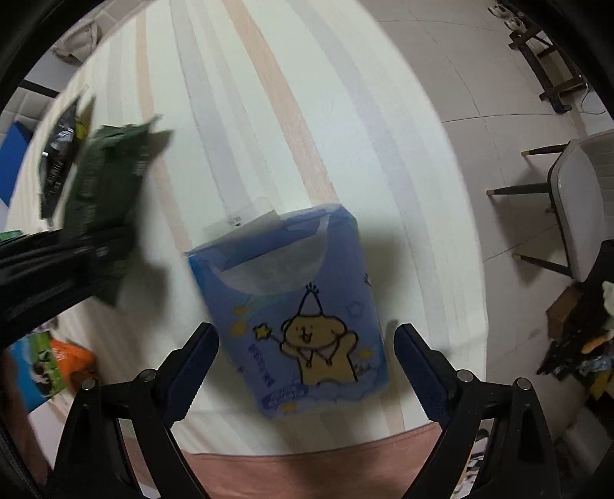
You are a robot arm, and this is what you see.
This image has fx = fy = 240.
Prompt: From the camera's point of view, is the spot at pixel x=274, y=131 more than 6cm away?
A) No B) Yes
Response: B) Yes

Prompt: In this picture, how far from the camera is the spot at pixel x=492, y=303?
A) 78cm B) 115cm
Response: A) 78cm

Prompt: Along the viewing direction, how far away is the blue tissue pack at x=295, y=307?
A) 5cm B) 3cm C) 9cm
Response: C) 9cm

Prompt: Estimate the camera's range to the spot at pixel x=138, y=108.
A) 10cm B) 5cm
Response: A) 10cm

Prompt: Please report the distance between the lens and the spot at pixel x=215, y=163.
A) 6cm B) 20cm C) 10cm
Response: C) 10cm

